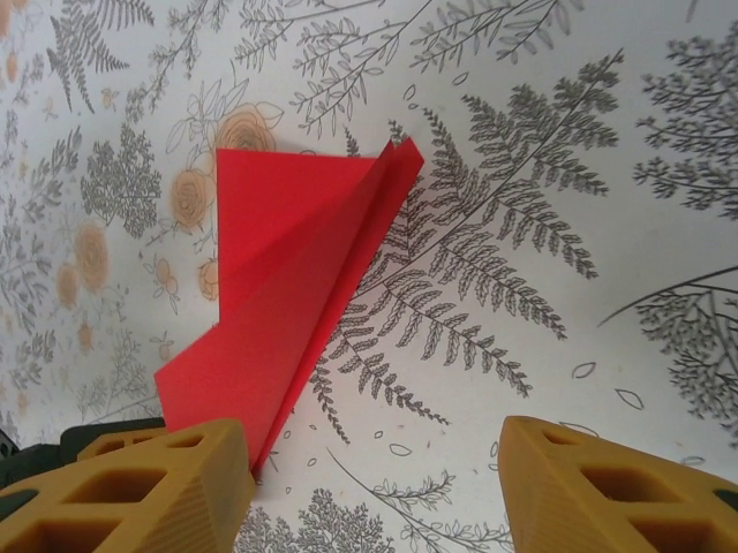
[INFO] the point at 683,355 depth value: 11 cm.
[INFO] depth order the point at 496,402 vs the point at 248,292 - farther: The point at 248,292.
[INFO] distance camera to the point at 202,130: 20 cm.
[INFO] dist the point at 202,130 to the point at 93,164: 10 cm.
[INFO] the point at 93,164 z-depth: 26 cm.
